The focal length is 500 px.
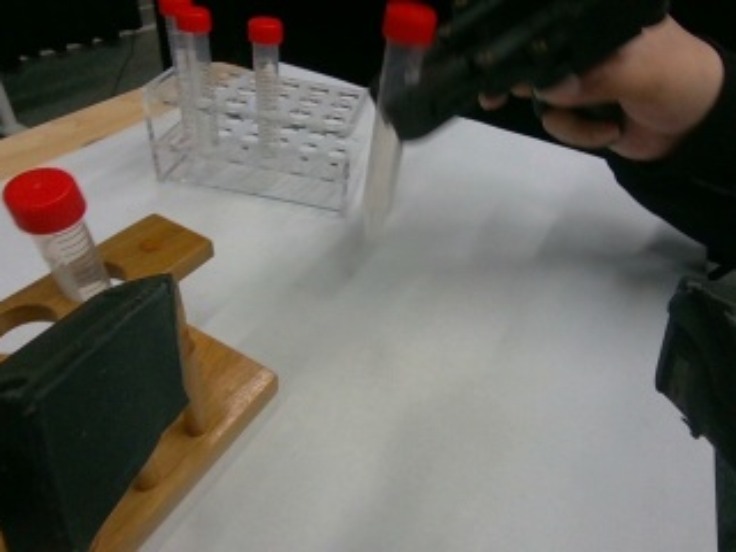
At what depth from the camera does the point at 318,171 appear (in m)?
0.368

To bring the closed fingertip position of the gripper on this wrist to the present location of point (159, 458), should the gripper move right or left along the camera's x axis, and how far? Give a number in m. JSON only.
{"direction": "left", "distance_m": 0.100}

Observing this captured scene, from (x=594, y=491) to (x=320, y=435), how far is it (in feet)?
0.441

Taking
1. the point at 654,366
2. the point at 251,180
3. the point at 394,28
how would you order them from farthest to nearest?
the point at 251,180 → the point at 654,366 → the point at 394,28

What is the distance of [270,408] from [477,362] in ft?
0.396

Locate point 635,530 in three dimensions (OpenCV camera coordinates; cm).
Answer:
(12.2, 11.6, 22.5)

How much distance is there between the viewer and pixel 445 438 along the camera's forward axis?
0.252 meters

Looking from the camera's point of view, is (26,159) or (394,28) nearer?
(394,28)

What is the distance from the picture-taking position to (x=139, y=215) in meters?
0.364

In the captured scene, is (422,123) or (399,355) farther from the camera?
(399,355)

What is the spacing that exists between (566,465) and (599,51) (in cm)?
19.3

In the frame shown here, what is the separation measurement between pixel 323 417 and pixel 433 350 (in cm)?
7.9

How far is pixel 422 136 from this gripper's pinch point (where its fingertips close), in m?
0.139

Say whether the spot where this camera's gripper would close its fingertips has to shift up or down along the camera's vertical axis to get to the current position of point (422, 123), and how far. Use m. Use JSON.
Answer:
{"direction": "up", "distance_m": 0.077}

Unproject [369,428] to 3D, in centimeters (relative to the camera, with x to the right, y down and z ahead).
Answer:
(0.1, 7.7, 25.2)

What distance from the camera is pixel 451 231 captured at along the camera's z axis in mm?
390

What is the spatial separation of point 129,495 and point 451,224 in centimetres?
28.6

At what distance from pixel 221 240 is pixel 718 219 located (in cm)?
32.9

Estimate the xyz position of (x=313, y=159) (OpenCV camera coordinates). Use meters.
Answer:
(-0.039, -0.084, 0.363)

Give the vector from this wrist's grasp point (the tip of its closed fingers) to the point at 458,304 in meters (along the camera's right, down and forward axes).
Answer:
(0.049, 0.011, 0.214)

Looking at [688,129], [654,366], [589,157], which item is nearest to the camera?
[688,129]

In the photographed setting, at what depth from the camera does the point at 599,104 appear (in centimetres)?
25.8

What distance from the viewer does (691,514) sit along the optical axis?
0.762ft

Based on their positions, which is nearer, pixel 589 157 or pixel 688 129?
pixel 688 129

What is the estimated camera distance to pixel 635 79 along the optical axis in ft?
0.760

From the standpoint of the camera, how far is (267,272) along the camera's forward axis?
333mm

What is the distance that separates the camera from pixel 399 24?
0.662ft
